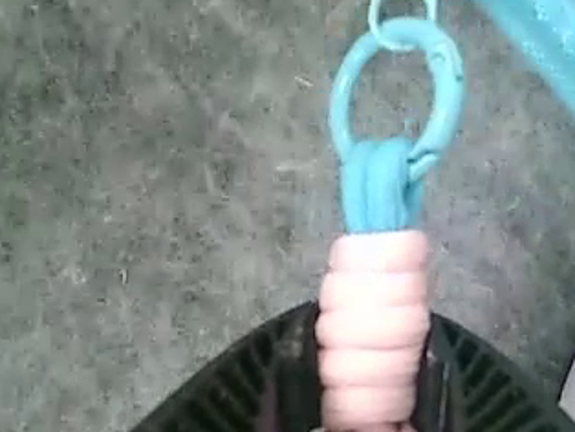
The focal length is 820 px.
Query: Am I right that point x=282, y=74 is closer to the camera than point x=363, y=248, or not?
Result: No.
Query: What's the camera's distance to point x=125, y=55? Use centimeters. Digits only.
Result: 20.1
Query: What's the distance from my viewpoint to point x=458, y=330? Use centimeters. Digits only.
Result: 12.4
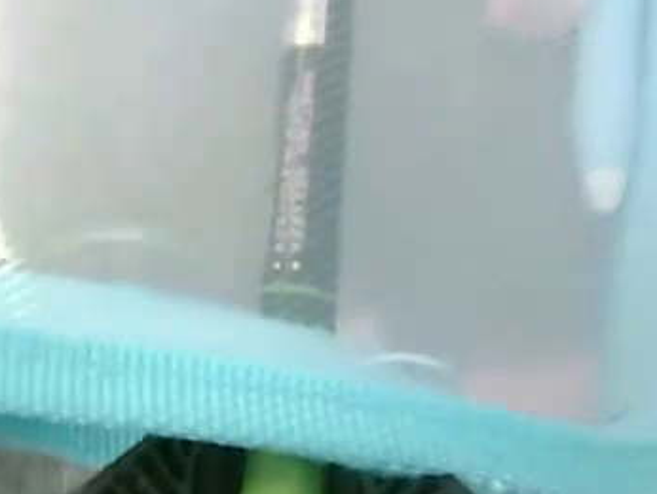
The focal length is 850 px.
Query: What's the camera's distance to point x=143, y=403? Use centimeters. Digits only.
Result: 11.3
Query: What's the distance from my viewpoint to point x=21, y=208? Use centimeters. Digits only.
Result: 13.0
